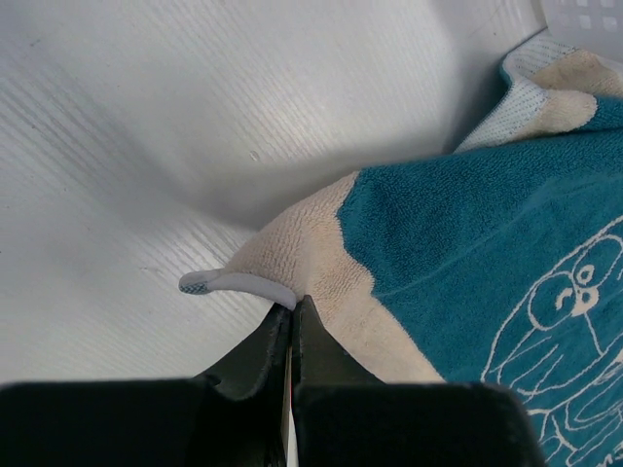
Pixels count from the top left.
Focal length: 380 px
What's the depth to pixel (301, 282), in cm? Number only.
15.1
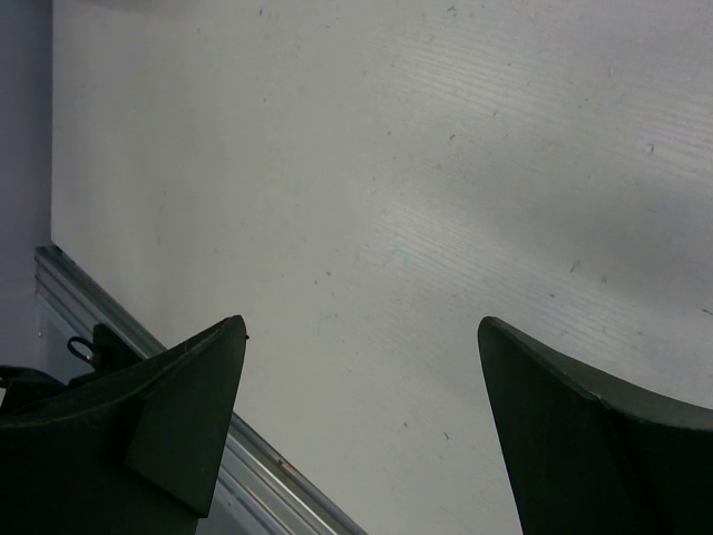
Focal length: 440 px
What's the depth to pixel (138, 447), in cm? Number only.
8.0
